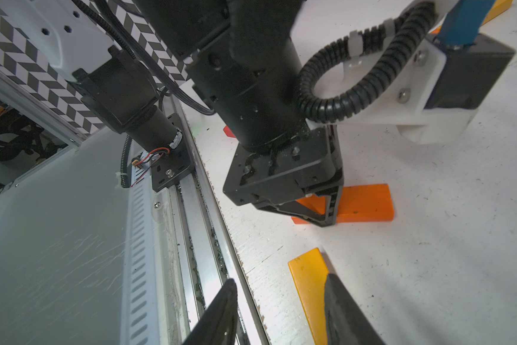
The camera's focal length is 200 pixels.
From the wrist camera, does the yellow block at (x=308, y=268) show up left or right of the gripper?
right
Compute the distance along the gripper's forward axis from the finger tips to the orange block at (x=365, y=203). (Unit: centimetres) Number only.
8.0
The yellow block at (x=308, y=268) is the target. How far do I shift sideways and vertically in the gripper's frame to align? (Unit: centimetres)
2.9 to the right, then 4.4 down
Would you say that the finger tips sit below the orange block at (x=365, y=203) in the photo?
yes
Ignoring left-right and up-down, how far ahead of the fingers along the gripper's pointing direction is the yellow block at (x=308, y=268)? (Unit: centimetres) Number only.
4.7
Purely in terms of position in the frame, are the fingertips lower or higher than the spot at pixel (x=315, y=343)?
higher
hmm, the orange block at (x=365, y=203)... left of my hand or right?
right
